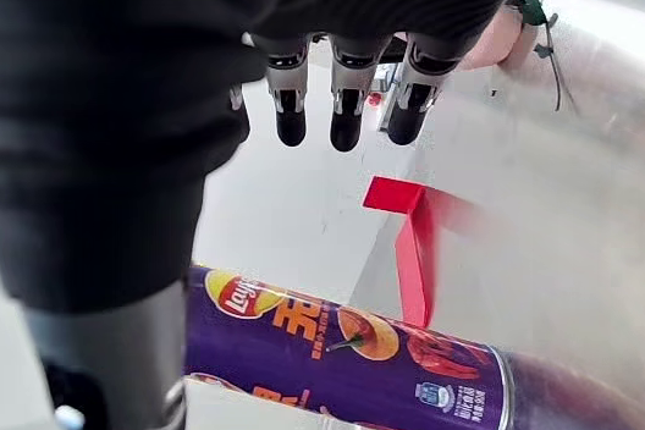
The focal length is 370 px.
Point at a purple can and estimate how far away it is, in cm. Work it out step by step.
Location: (286, 347)
Edge pixels: (329, 414), (359, 311)
Size in the image = √((359 - 329)² + (414 - 311)²) = 107 px
Physical size ≈ 5.7 cm
Distance = focal length × physical size / size in the image = 370 × 5.7 / 107 = 19.7 cm
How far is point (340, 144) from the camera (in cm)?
18.5
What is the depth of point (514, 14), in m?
0.346
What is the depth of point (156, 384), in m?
0.069
